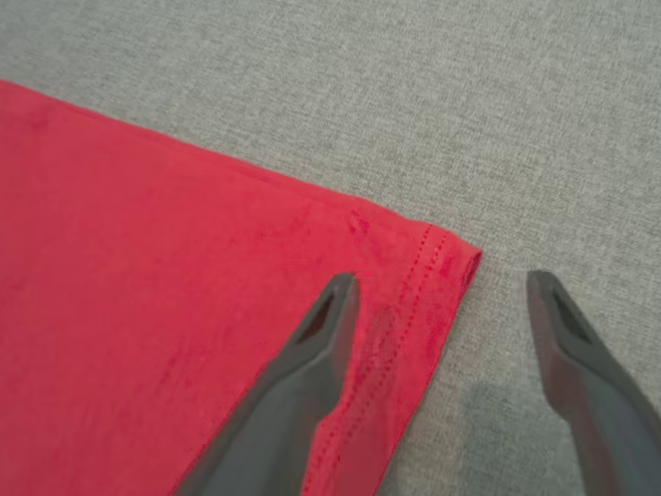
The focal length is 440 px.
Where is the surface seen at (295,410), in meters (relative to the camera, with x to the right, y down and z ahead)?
(-0.005, 0.026, 0.074)

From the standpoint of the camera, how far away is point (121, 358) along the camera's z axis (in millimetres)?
145

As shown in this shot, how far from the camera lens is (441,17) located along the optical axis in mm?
158

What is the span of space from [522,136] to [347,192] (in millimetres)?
59

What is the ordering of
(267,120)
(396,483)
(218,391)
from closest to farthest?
(396,483) → (218,391) → (267,120)

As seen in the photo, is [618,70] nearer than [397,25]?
Yes

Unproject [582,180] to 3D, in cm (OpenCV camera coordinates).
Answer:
(7.7, -2.1, 12.4)

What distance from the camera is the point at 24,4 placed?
21.1 cm

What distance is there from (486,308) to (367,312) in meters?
0.035

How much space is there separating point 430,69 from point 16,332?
15.8 centimetres

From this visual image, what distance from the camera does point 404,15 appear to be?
0.531 feet

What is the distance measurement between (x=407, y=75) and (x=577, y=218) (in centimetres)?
7.6

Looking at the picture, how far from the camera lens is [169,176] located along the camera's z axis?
16.2cm

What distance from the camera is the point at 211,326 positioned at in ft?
0.464

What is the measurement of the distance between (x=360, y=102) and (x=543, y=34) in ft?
0.230

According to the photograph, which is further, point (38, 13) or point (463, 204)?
point (38, 13)

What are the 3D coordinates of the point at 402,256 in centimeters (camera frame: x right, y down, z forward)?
(2.2, 0.3, 13.2)

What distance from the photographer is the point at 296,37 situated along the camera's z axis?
169mm

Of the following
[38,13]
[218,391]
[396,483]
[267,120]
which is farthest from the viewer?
[38,13]

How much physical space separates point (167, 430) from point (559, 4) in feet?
0.626

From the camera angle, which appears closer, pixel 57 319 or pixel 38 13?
pixel 57 319

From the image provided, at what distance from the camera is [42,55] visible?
196mm

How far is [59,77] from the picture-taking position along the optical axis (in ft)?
0.622
